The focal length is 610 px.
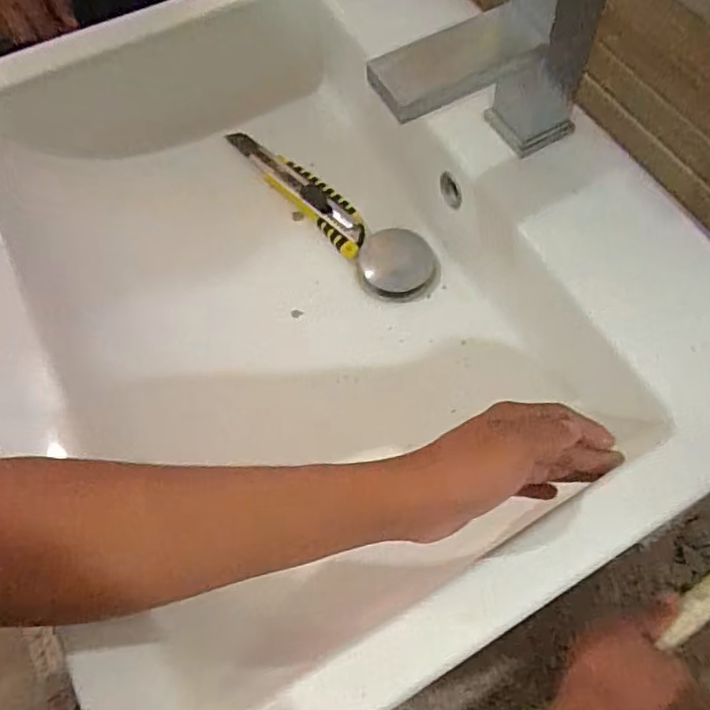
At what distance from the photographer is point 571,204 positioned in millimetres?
430

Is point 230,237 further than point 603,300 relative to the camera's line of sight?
Yes

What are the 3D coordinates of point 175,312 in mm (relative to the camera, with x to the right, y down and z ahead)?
(-149, -35, 525)

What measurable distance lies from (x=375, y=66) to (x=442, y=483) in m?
0.25

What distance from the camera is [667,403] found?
36.9 cm

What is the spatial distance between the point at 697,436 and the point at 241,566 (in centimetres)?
26.9

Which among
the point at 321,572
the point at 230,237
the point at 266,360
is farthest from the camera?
the point at 230,237

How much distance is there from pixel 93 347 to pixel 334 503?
27.6 cm

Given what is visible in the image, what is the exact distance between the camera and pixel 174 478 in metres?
0.31

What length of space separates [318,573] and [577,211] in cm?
30.5

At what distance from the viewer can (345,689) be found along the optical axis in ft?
0.99

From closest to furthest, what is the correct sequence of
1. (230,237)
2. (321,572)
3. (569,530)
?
(569,530) < (321,572) < (230,237)

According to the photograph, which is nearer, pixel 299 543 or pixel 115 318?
pixel 299 543

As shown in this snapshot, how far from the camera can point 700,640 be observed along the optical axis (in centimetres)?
43.3

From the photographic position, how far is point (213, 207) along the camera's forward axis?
57.7 cm

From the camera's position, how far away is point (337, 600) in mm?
382

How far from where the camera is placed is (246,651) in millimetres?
350

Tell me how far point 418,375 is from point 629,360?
6.37 inches

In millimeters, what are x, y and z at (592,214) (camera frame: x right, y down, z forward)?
(170, -100, 424)

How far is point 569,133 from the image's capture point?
455 millimetres

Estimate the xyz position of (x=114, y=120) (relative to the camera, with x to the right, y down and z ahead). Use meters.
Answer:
(-0.214, -0.211, 0.567)

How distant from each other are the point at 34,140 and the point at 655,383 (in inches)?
21.44

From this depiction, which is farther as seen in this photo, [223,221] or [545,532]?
[223,221]
